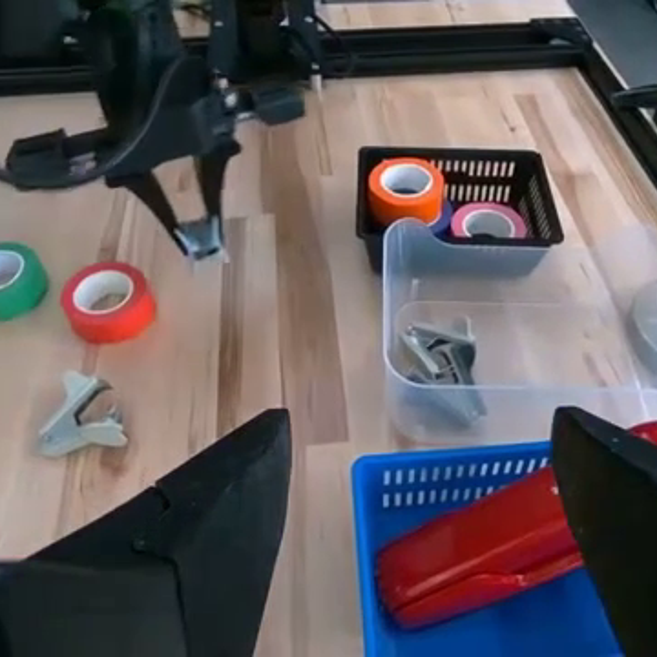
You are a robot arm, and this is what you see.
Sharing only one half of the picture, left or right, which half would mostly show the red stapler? right
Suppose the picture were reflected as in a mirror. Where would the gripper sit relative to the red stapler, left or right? right
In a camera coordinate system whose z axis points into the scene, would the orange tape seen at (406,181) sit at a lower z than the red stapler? no
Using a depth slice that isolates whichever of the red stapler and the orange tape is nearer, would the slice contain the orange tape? no
